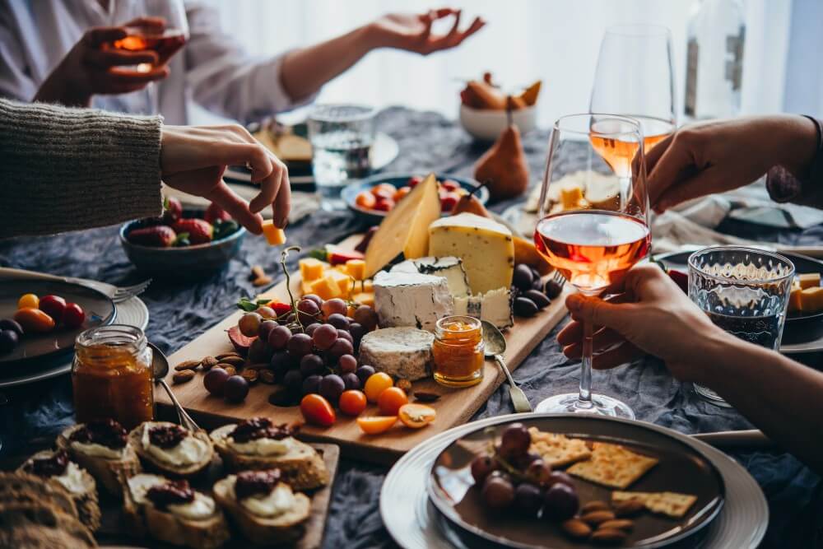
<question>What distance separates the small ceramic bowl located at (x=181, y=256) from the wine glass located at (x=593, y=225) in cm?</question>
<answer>48.8</answer>
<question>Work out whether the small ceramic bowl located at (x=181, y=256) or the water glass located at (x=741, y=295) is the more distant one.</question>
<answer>small ceramic bowl</answer>
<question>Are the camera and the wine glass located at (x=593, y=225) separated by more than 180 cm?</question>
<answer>no</answer>
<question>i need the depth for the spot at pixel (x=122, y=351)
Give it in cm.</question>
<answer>93.8</answer>
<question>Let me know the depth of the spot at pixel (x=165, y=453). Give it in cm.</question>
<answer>87.7</answer>
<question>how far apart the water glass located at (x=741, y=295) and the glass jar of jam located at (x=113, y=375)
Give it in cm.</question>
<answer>48.4</answer>
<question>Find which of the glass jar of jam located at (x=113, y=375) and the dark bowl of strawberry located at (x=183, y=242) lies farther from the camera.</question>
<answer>dark bowl of strawberry</answer>
